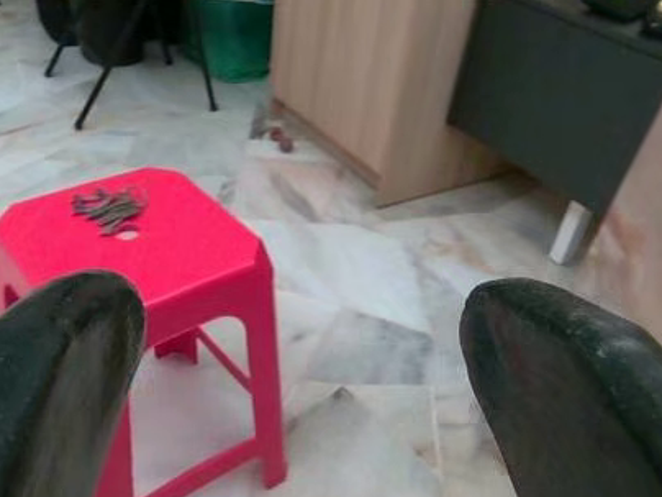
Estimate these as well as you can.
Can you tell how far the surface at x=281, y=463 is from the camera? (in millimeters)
971
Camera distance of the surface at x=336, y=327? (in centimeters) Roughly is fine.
131
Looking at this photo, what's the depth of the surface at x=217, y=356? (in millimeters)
1073
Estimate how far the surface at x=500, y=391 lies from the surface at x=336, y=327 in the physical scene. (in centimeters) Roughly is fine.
123
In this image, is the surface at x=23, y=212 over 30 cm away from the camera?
Yes
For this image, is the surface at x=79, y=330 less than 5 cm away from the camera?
No
